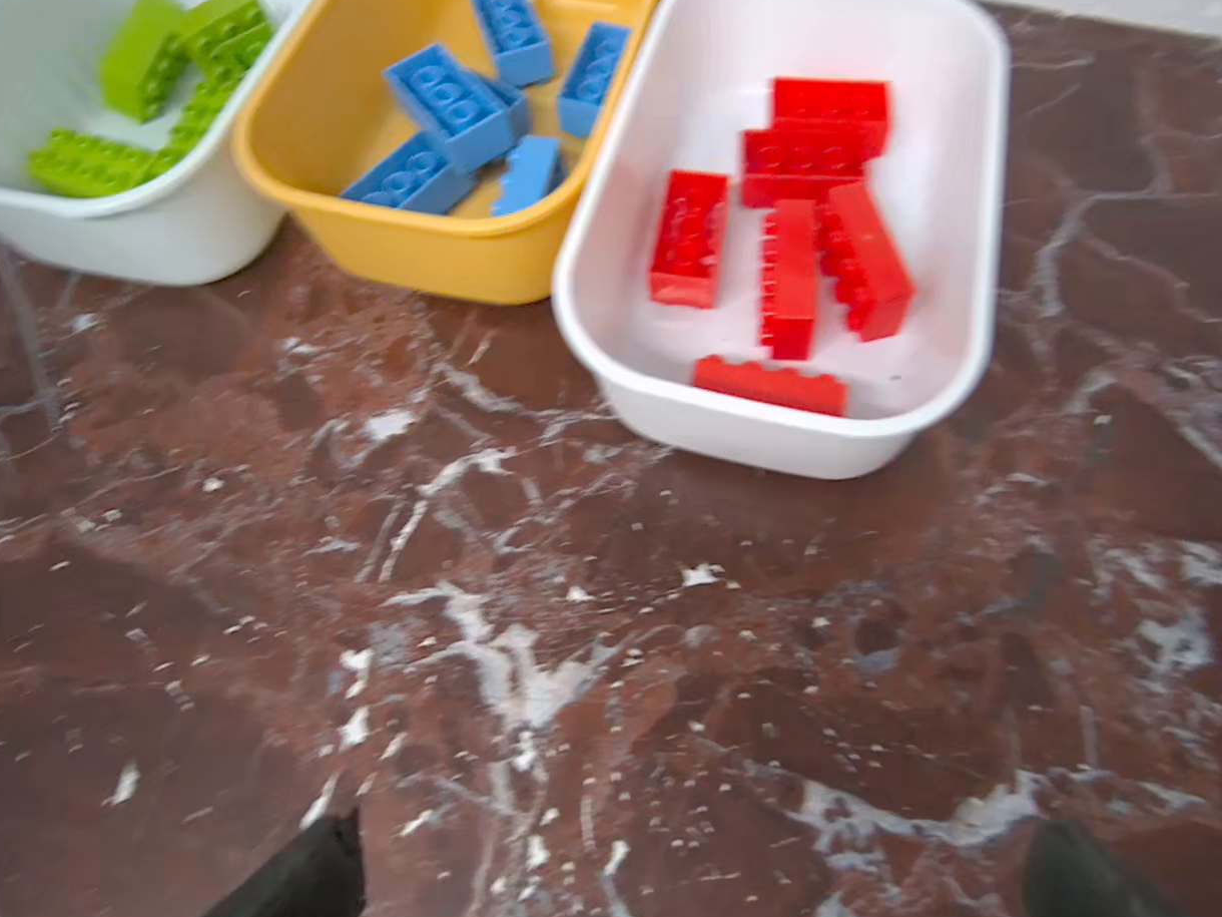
direction to move the blue lego at column 505, row 14 to reach the green lego at column 144, row 60, left or right: left
To place the white tub at column 752, row 22 at the blue lego at column 505, row 14, the robot would have to move it horizontally to the left in the image.
